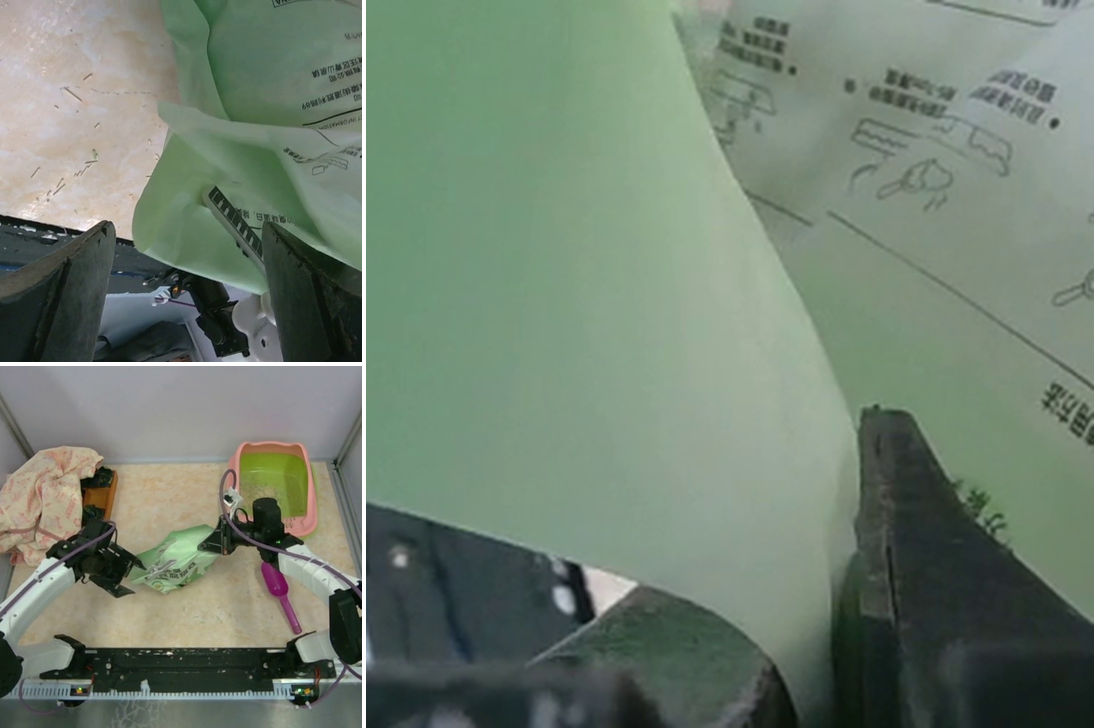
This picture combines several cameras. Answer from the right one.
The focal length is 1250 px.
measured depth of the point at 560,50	5.0 inches
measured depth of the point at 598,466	4.1 inches
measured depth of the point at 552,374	4.2 inches
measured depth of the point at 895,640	3.2 inches
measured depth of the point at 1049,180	7.0 inches
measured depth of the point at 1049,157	7.1 inches
